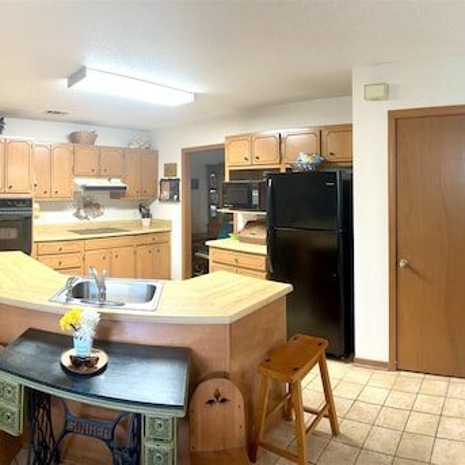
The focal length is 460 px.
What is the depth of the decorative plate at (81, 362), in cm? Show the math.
Endpoints: (59, 361), (108, 361)
Real size ~ 20.3 cm
Apparent size = 108 - 59 = 49 px
Depth = focal length * real size / apparent size = 460 * 20.3 / 49 = 190.6 cm
